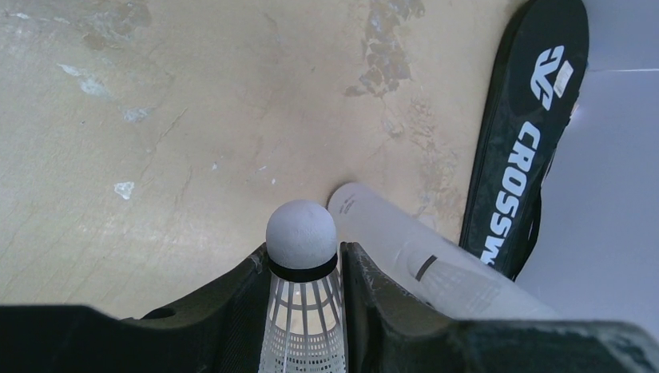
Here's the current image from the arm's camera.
* **the spot at pixel (633,256) depth value:** 64.6cm
* **distance from camera to the spot at pixel (486,194):** 63.2cm
* **z offset the spot at pixel (326,204) from the spot at pixel (167,13):** 15.4cm
* **depth reading for the spot at pixel (486,246):** 65.2cm
